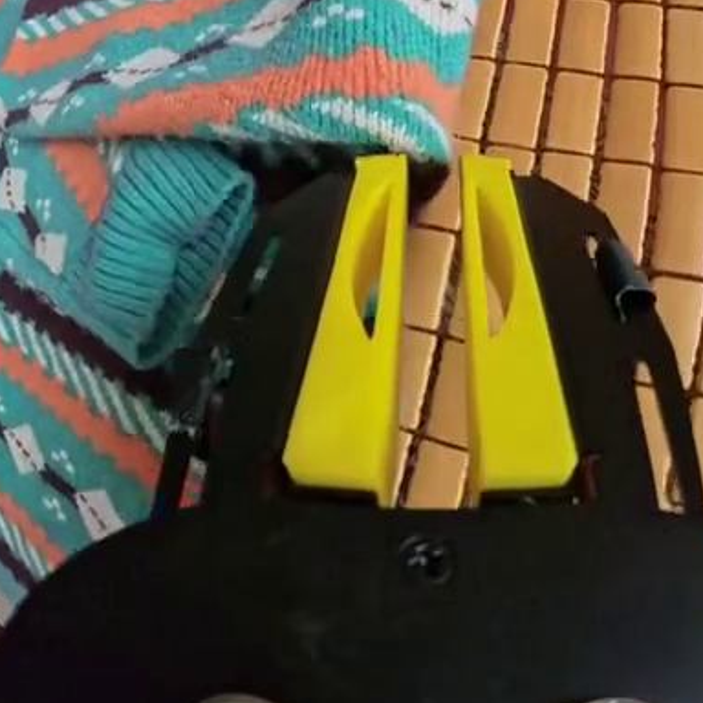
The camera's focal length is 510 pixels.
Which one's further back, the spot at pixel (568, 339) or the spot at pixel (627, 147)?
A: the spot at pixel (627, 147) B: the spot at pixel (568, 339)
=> A
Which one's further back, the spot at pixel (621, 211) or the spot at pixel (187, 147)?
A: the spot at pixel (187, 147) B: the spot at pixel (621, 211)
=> A
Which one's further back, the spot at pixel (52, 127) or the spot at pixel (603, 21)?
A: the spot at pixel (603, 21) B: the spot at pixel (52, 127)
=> B
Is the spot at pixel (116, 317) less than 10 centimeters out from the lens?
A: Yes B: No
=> B
